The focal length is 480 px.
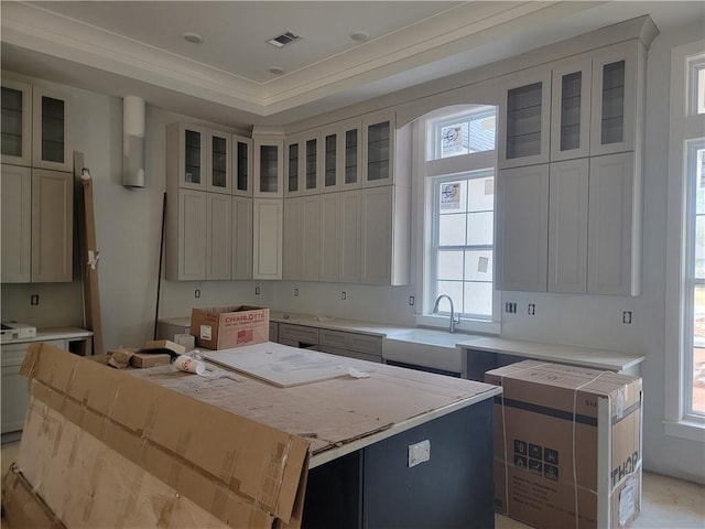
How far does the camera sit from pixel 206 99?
4781 millimetres

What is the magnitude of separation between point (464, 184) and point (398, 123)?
86cm

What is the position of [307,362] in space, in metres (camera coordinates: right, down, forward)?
(-0.24, 0.53, 2.57)

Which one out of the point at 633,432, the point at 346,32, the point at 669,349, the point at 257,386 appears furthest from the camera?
the point at 346,32

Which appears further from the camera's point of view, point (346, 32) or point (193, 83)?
point (193, 83)

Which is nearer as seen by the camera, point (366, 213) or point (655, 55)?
point (655, 55)

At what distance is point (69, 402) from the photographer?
216 cm

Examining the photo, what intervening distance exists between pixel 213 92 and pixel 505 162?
2962mm

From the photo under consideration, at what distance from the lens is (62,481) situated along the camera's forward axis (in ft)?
6.83

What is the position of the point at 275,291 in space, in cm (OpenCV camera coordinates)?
(-100, 35, 619)

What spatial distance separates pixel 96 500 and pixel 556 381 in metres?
2.31

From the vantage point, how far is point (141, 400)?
1775mm

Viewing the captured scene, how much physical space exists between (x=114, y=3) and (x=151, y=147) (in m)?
1.76

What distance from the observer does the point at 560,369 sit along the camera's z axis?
2.94 metres

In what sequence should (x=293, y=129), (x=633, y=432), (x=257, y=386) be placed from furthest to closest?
(x=293, y=129), (x=633, y=432), (x=257, y=386)

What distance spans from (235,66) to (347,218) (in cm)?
182

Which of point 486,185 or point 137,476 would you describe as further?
point 486,185

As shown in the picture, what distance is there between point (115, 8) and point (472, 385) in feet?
11.9

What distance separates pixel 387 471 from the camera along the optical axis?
1.67 m

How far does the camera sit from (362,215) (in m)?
4.80

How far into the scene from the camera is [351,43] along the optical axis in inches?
159

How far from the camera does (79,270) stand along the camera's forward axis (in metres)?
4.46

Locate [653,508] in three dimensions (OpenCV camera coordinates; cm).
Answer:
(179, 145, 283)
